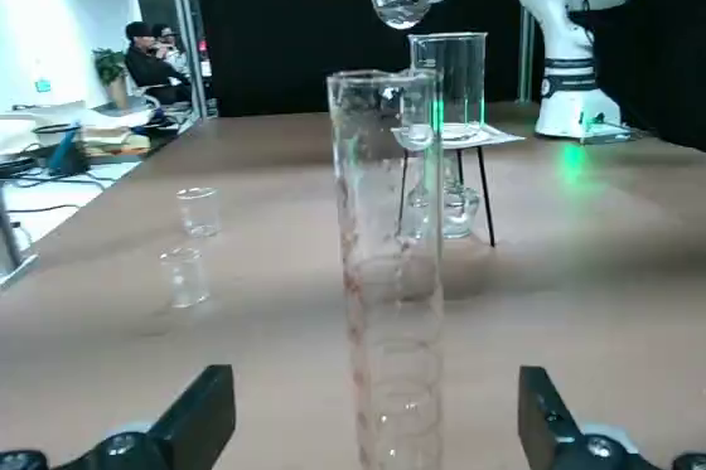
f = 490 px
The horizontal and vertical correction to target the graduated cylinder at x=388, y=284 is 0.004 metres to the right and 0.034 metres up.
